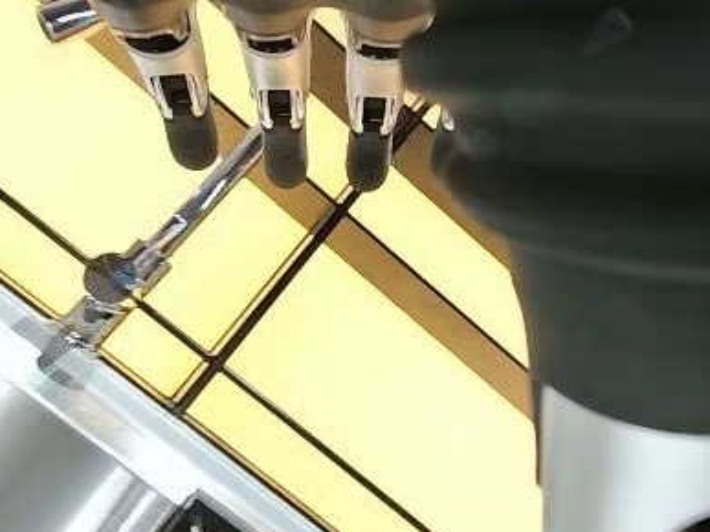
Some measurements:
Question: what is distance of the surface at (661,496) to the camera
Measure in metres. Tell me briefly.
Answer: 0.066m.

Question: How much distance separates the camera from the surface at (186,432) (metres)? Tell me briefly.
Answer: Roughly 0.563m.

Question: The surface at (465,129) is how far from the camera (metres)? Tell me briefly.
Answer: Around 0.062m.

Question: Could you estimate how far the surface at (632,523) is from the camera (metres)? Tell me briefly.
Answer: About 0.069m.

Question: Find the depth of the surface at (670,430). Measure in metres. Tell me briefly.
Answer: I'd estimate 0.063m.

